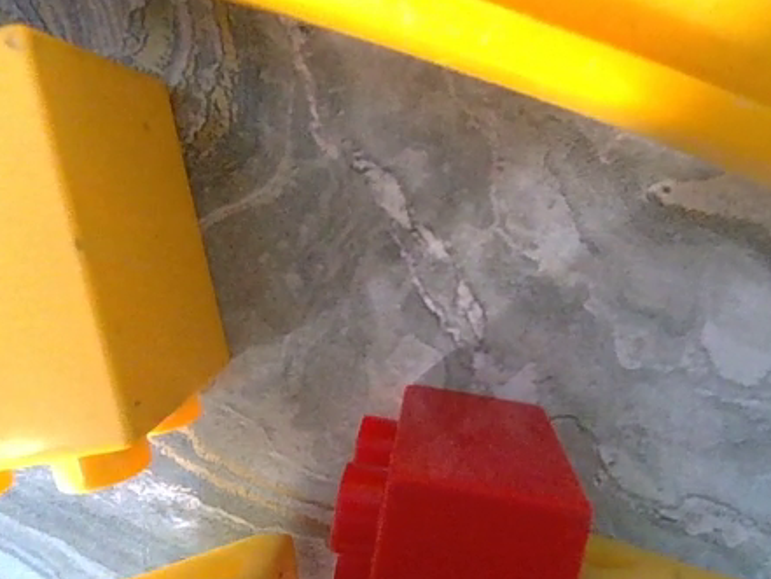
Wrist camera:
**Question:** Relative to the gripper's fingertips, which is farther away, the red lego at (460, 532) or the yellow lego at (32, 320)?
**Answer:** the yellow lego

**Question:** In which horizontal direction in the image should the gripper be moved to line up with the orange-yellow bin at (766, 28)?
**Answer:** right

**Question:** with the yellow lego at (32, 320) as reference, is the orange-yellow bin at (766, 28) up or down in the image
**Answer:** up

